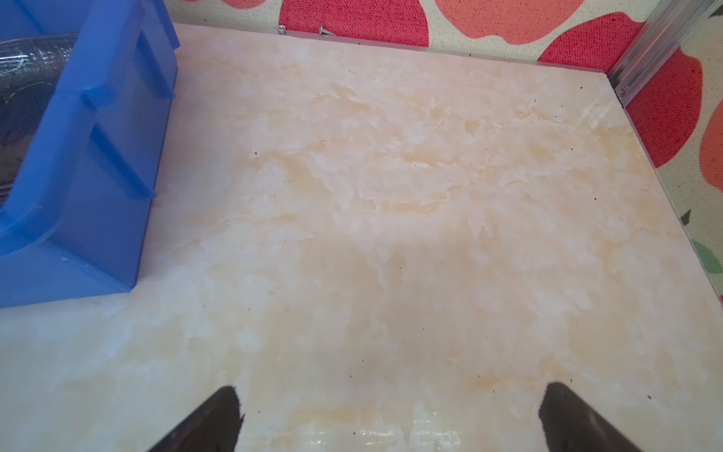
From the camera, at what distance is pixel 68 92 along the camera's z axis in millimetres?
164

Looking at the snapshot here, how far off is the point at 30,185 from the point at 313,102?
21.6 centimetres

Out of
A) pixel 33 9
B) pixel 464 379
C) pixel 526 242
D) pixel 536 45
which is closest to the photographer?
pixel 464 379

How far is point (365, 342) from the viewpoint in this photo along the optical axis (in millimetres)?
210

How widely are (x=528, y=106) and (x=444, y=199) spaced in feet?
0.529

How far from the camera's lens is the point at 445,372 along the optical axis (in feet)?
0.667

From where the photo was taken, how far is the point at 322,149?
0.284 m

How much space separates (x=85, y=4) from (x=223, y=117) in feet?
0.413

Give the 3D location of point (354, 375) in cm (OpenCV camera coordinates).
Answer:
(-0.4, 8.8, 20.1)

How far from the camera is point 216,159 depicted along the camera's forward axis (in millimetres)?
273

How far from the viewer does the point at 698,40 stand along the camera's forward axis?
316mm

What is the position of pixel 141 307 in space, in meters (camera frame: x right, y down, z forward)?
(-0.140, 0.049, 0.216)

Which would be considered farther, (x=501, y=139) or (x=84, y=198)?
(x=501, y=139)

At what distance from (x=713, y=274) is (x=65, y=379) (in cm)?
54.6

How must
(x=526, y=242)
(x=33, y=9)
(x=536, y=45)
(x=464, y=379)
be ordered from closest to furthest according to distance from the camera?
(x=464, y=379), (x=526, y=242), (x=33, y=9), (x=536, y=45)

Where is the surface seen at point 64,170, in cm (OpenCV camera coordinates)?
(-12.7, -2.2, 14.8)

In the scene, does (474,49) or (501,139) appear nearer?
(501,139)

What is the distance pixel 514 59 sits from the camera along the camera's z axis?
403mm

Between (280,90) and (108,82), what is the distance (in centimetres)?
16.3

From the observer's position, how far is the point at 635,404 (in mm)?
198

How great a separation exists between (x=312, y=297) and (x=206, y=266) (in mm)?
77

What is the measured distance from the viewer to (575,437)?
75 millimetres
